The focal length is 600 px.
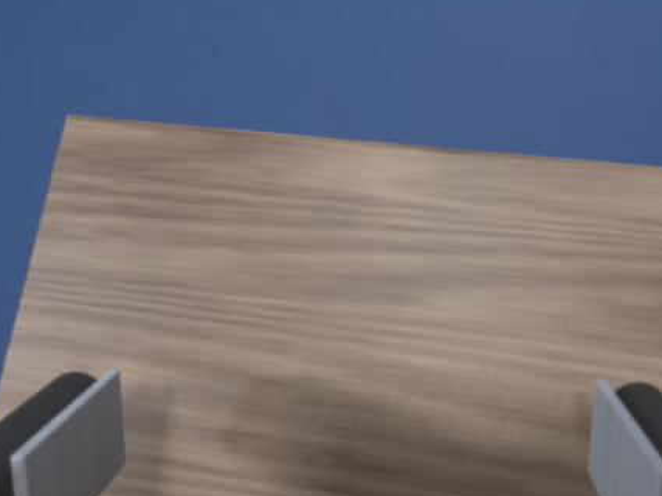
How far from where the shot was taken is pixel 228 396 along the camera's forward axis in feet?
0.498

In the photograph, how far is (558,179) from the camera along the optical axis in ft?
0.474

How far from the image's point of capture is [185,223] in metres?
0.161

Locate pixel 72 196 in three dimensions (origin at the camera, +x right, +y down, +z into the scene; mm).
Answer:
(-68, -14, 169)

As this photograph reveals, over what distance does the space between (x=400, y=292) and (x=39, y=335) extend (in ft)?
0.302

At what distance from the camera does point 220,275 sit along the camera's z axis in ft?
0.516

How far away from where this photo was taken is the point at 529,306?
5.56 inches

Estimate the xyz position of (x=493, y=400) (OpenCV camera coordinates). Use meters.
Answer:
(0.038, 0.035, 0.140)

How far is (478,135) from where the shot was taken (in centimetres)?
87.3

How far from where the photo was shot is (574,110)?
851 millimetres

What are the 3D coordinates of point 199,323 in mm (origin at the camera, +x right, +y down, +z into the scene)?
(-32, 18, 156)

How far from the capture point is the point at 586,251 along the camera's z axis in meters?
0.141

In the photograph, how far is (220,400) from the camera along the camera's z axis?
152 mm
